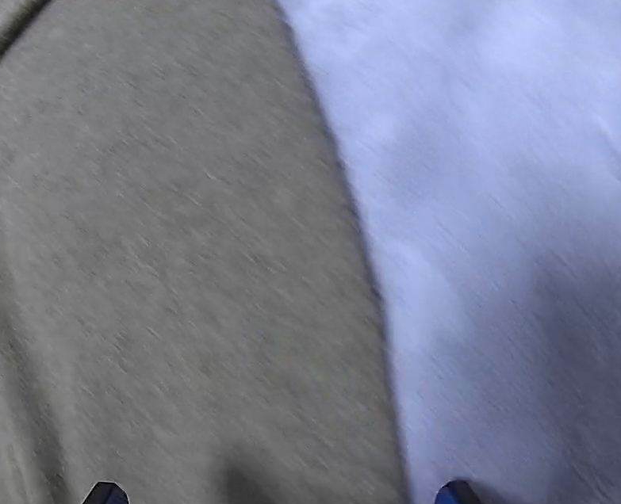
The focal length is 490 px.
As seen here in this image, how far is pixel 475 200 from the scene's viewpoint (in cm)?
11.2

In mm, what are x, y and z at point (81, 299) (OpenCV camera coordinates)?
(-88, 16, 172)

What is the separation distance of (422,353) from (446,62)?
7.6cm

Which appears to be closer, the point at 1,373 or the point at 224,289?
the point at 224,289

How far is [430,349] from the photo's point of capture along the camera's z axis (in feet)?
0.374

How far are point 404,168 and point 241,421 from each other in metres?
0.086

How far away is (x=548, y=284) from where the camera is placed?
10.3cm

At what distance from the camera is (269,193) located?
0.450 ft

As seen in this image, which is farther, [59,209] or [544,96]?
[59,209]

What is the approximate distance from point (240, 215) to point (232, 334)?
35mm

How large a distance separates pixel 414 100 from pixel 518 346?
6.6 cm

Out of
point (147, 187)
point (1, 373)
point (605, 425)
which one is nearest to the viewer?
point (605, 425)

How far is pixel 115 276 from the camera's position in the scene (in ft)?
0.536

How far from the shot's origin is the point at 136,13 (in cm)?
16.0

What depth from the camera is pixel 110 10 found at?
166 millimetres

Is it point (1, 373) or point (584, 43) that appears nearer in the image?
point (584, 43)

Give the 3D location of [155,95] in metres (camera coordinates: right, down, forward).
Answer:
(-0.051, -0.056, 0.155)

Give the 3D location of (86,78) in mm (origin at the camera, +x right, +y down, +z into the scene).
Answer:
(-86, -74, 172)

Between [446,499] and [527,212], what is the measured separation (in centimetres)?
7.0

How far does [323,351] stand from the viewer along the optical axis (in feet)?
0.418

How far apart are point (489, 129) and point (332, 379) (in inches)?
3.03

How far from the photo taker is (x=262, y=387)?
0.443 ft

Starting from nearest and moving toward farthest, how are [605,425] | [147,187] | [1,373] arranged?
[605,425] → [147,187] → [1,373]
